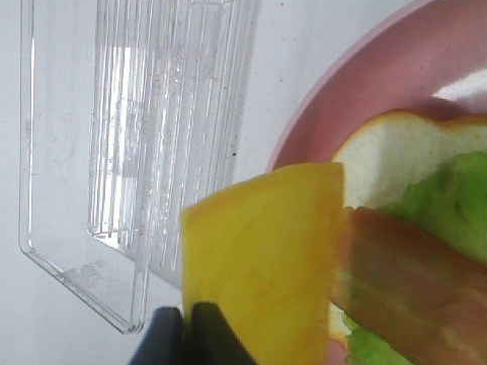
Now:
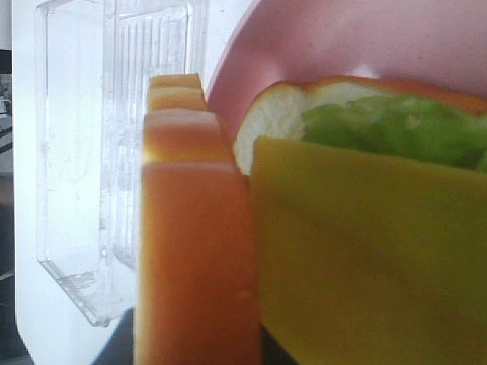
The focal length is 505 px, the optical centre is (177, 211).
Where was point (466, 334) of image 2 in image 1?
out of view
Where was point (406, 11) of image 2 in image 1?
out of view
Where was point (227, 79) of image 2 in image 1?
[328, 96]
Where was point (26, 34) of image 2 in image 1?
out of view
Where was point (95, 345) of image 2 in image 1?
[76, 331]
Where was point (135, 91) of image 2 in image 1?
[145, 72]
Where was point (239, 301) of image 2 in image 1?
moved
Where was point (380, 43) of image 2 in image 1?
out of view
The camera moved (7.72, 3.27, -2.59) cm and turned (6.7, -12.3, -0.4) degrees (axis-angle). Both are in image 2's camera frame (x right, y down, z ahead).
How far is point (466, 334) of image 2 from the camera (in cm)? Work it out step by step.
Match in image 1: out of view, so can't triangulate
Depth by eye ≈ 12.2 cm
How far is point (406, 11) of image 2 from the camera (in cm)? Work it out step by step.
Match in image 1: out of view, so can't triangulate
Depth by eye ≈ 15.9 cm
